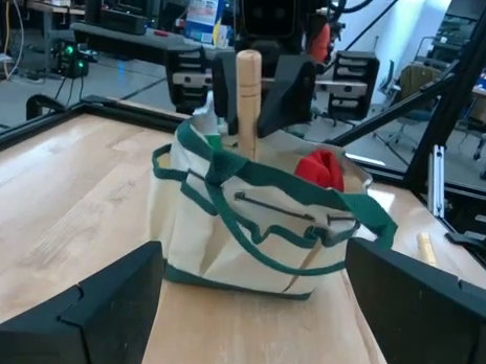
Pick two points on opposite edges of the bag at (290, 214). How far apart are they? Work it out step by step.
True span ~ 19.4 cm
Edges: (149, 195), (395, 229)
Span in the image = sqrt((395 - 149)**2 + (229 - 195)**2) = 248 px
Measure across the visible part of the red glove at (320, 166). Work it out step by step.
True span ~ 3.7 cm
Edges: (303, 159), (341, 176)
Span in the image = sqrt((341 - 303)**2 + (176 - 159)**2) = 42 px
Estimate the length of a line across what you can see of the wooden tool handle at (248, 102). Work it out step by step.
True span ~ 7.2 cm
Edges: (248, 50), (248, 157)
Span in the image = 157 - 50 = 107 px
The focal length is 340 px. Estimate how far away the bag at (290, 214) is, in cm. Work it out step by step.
Depth = focal length * true span / span in the image = 340 * 19.4 / 248 = 26.6 cm
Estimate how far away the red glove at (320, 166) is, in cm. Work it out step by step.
Depth = focal length * true span / span in the image = 340 * 3.7 / 42 = 30.0 cm
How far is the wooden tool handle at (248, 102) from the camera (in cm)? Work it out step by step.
Depth = focal length * true span / span in the image = 340 * 7.2 / 107 = 22.9 cm
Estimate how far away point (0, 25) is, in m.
4.13
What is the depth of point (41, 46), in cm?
445.9
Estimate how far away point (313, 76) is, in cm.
27.3
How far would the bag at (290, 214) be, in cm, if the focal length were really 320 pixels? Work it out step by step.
Depth = focal length * true span / span in the image = 320 * 19.4 / 248 = 25.0 cm
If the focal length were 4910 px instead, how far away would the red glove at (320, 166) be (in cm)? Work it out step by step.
Depth = focal length * true span / span in the image = 4910 * 3.7 / 42 = 432.5 cm
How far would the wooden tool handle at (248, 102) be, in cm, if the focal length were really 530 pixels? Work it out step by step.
Depth = focal length * true span / span in the image = 530 * 7.2 / 107 = 35.7 cm
